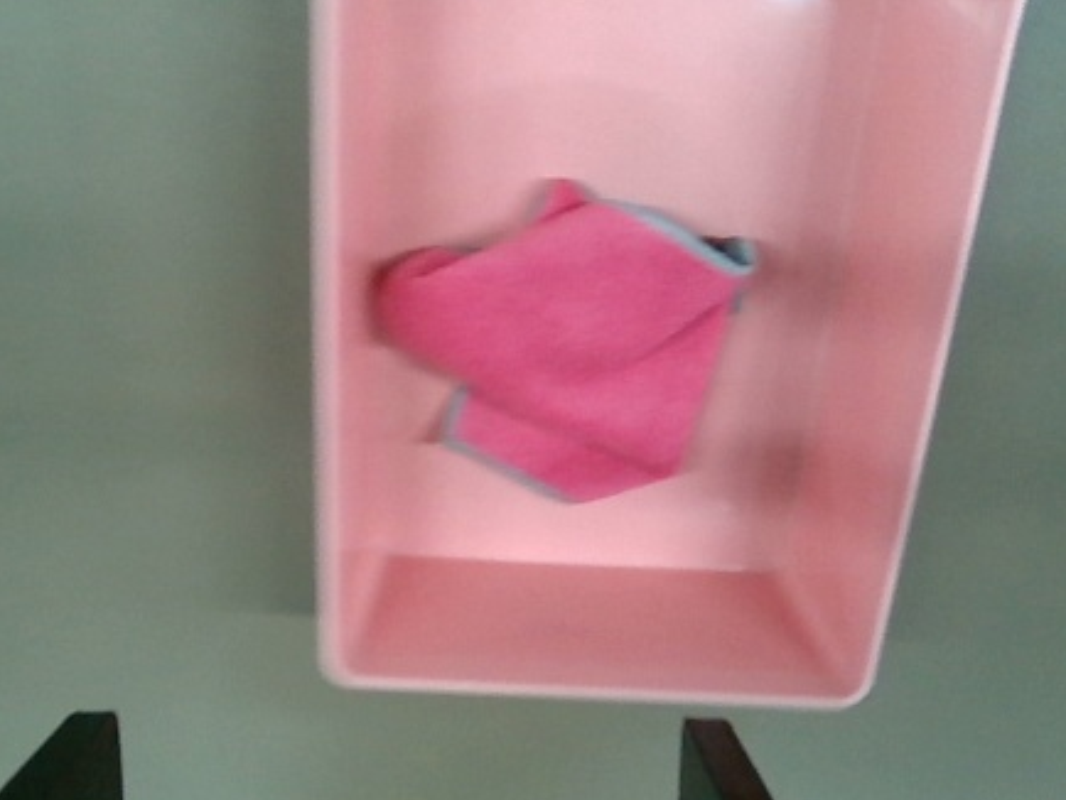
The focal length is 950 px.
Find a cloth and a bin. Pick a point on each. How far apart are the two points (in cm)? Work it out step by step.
Cloth: pixel (571, 344), depth ≈ 45.1 cm
Bin: pixel (922, 317), depth ≈ 37.6 cm
Offset across the image ≈ 13.2 cm
Depth offset = 45.1 − 37.6 = 7.5 cm
Straight-line distance = √(offset across the image² + depth offset²) = √(13.2² + 7.5²) = 15.2 cm
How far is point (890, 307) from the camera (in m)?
0.405
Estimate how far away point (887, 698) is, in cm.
53.5
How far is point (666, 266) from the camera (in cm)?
43.8
